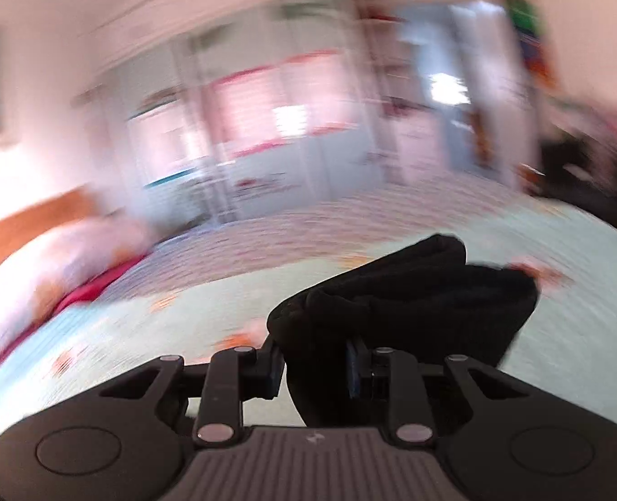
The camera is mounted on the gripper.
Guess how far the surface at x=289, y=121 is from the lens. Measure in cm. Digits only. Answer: 230.0
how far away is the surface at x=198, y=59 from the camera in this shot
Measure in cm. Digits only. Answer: 216.6
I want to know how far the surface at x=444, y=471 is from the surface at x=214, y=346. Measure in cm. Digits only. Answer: 62.3
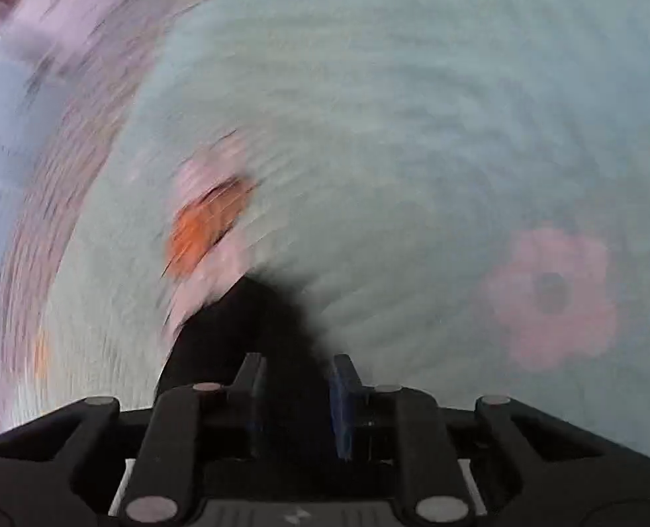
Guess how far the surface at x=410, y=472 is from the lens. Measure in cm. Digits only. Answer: 6.5
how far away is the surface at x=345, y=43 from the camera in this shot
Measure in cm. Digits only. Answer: 29.6
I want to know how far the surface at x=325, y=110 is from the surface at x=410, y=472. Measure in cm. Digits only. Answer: 25.7
